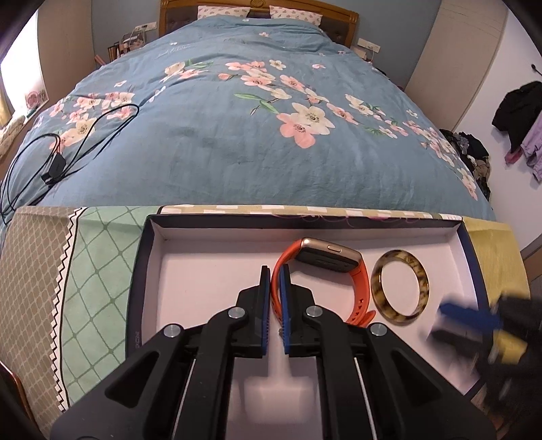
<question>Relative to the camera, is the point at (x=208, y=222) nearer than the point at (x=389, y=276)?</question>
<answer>Yes.</answer>
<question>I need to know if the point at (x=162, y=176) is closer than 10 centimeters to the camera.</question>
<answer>No.</answer>
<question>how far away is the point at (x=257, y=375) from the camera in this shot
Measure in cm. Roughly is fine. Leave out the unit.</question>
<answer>10</answer>
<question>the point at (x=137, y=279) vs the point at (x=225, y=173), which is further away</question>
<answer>point at (x=225, y=173)</answer>
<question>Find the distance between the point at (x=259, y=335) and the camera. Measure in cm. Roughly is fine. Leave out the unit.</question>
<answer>7</answer>
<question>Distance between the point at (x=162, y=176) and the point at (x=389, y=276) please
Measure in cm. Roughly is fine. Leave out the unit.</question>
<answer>29</answer>
